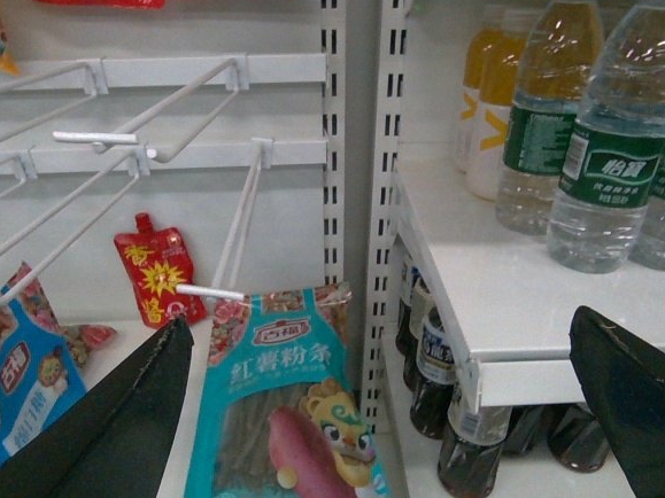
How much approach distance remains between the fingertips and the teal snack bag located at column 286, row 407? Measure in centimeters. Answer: 25.2
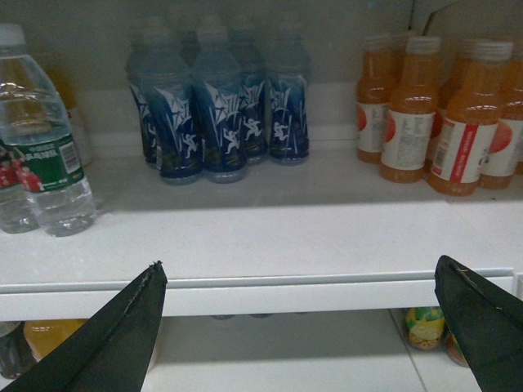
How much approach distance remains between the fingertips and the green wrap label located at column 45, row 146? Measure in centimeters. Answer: 24.6
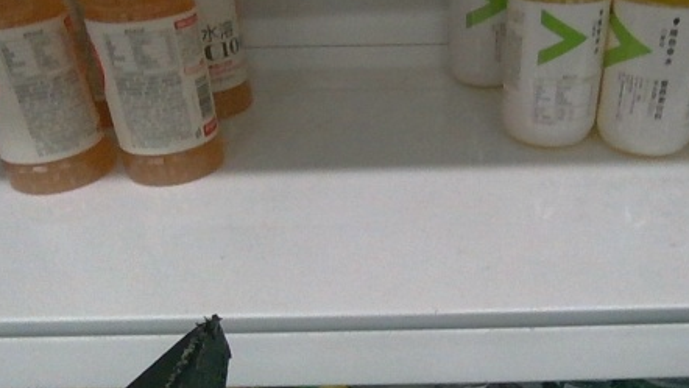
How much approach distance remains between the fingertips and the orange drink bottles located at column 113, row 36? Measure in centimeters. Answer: 27.3
